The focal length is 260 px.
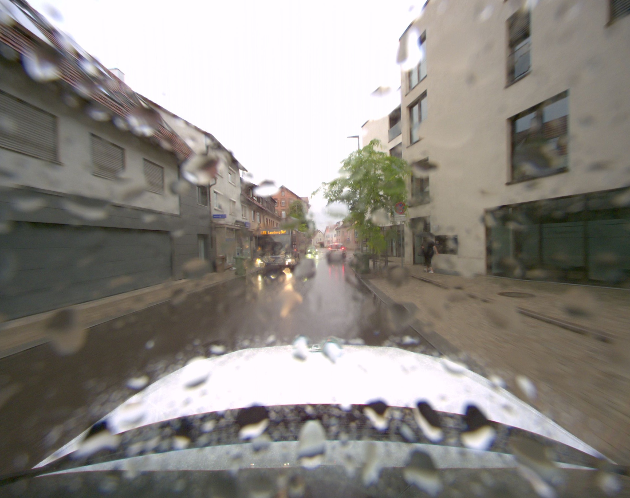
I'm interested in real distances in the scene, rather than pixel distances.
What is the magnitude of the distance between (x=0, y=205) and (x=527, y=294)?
40.1 feet

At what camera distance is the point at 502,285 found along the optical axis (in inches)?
316

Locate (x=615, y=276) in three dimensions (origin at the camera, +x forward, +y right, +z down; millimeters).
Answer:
(8530, 9907, 896)

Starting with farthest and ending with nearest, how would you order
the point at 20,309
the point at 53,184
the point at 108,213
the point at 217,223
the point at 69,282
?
the point at 217,223 → the point at 108,213 → the point at 69,282 → the point at 53,184 → the point at 20,309

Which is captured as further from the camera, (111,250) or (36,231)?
(111,250)

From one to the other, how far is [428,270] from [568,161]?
6.34 metres

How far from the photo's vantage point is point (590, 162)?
7244 millimetres

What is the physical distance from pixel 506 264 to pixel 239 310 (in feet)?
36.1

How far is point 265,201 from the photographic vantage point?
38.6m

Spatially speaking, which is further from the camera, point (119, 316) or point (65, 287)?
point (65, 287)

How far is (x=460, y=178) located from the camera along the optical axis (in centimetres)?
1167

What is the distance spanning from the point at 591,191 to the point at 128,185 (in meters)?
14.8

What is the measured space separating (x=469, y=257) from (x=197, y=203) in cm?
1416

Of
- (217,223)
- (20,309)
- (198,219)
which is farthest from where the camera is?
(217,223)

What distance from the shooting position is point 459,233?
11897mm

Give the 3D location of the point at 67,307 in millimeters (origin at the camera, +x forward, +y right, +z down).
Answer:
(6970, -6643, 1540)

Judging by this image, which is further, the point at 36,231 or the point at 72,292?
the point at 72,292

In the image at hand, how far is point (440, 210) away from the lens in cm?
1301

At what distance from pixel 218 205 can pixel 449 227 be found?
14.8 metres

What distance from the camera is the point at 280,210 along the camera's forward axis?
68896 millimetres

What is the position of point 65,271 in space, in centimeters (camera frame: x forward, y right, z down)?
(707, -681, 62)

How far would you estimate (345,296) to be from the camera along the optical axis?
795 centimetres

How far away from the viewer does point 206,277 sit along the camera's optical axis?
13.7 metres
